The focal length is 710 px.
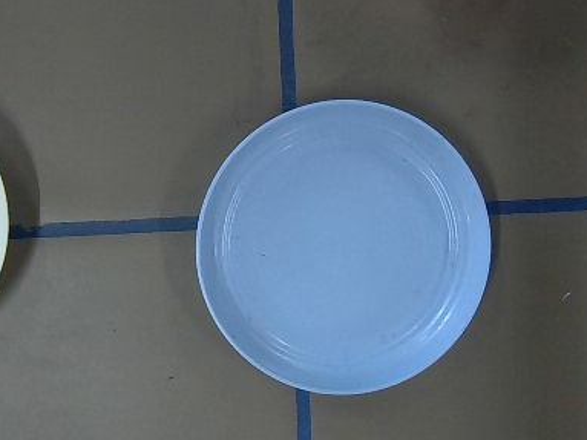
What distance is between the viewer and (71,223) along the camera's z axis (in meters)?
0.49

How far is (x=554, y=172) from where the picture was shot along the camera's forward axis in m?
0.51

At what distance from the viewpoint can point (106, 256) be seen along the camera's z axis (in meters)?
0.50

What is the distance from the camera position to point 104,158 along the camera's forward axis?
1.617 feet

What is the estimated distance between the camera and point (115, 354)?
50.0 cm

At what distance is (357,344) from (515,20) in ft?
0.82

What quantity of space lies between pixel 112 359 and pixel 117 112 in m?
0.17

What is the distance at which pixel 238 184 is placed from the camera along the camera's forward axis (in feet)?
1.60

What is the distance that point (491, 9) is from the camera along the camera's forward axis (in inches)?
19.86

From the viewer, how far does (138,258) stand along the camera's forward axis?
0.50 meters

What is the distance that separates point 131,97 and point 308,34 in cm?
13.0

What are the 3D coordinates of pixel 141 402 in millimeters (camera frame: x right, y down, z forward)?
(-109, 131, 503)

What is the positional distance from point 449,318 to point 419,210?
78 millimetres

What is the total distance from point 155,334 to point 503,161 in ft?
0.90

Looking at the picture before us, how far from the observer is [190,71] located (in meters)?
0.49

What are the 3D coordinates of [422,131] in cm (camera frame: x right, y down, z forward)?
(8.6, -6.0, 48.5)

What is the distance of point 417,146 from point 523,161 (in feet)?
0.27

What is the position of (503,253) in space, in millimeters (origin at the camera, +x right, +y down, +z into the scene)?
(150, 24, 514)
